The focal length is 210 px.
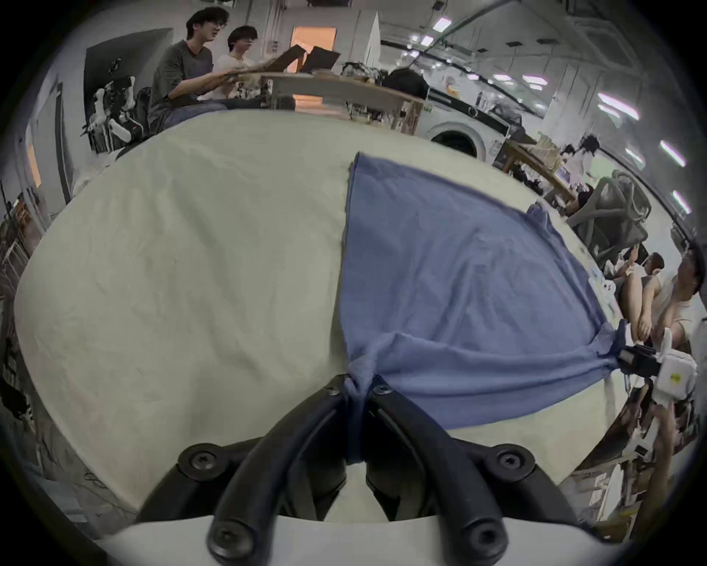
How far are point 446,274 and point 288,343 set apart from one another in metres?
0.161

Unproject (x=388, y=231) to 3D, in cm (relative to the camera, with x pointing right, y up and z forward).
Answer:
(4.0, 5.9, 23.1)

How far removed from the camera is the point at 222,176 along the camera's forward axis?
255mm

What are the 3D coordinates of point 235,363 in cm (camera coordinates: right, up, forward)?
(-8.5, -5.7, 12.8)

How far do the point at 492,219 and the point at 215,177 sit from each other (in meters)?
0.477

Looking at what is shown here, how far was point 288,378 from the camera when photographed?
13.0 cm

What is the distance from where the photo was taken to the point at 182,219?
0.191m

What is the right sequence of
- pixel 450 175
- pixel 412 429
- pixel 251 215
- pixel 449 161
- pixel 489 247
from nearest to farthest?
1. pixel 412 429
2. pixel 251 215
3. pixel 489 247
4. pixel 450 175
5. pixel 449 161

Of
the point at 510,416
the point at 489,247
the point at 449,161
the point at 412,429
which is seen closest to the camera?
the point at 412,429

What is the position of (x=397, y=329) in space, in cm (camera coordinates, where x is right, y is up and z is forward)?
(3.2, -3.4, 15.3)

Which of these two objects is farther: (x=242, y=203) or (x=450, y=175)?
(x=450, y=175)

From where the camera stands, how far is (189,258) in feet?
0.542

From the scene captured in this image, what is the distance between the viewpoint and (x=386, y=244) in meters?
0.217

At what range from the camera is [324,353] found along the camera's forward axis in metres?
0.146

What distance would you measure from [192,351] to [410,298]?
0.592ft

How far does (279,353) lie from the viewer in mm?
139

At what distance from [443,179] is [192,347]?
0.460 meters

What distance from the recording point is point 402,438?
0.060 m

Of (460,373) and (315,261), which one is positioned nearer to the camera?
(460,373)

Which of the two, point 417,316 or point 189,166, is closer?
point 417,316

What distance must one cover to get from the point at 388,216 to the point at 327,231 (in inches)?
3.25

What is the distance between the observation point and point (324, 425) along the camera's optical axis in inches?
2.74

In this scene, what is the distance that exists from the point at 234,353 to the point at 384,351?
0.107m
